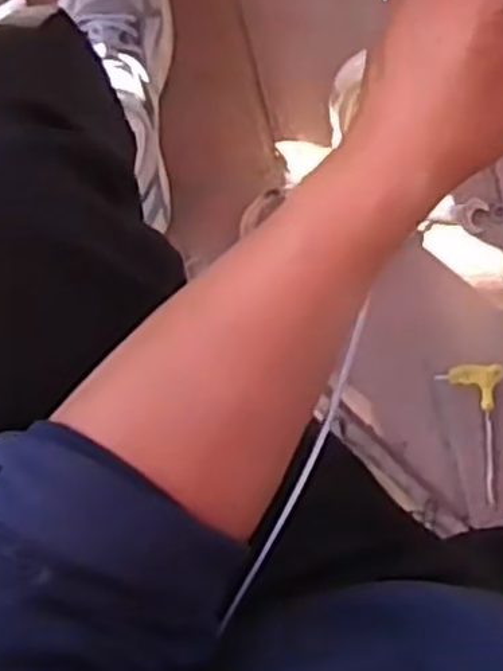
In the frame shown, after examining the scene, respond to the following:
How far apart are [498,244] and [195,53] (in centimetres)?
34.0

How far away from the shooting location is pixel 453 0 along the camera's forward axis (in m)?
0.342

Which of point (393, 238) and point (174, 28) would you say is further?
point (174, 28)

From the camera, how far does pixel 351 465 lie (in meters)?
0.476

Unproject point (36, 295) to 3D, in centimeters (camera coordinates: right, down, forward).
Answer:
(-8.9, -1.7, 37.8)

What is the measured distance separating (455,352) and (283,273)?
1.757ft

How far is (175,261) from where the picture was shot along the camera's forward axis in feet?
1.464

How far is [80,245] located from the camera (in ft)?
1.283

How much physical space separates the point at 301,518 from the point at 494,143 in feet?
0.699

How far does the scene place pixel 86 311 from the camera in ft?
1.310

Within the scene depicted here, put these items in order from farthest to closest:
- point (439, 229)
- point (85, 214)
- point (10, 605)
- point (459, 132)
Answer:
1. point (439, 229)
2. point (85, 214)
3. point (459, 132)
4. point (10, 605)

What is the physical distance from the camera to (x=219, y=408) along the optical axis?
34.8 cm

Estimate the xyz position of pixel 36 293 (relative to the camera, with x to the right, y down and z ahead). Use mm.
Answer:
(-89, -18, 378)

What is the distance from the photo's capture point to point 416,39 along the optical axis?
346 mm

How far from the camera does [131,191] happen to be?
417 millimetres

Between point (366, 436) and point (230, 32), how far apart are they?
0.399 meters

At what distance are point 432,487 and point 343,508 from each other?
0.429 meters

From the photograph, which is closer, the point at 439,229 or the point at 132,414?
the point at 132,414

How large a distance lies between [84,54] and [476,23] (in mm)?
361

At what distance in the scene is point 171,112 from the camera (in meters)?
0.832

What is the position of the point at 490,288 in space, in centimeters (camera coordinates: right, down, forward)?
(23.1, -4.6, 84.8)

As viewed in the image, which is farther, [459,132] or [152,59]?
[152,59]

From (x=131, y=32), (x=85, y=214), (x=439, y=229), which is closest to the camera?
(x=85, y=214)
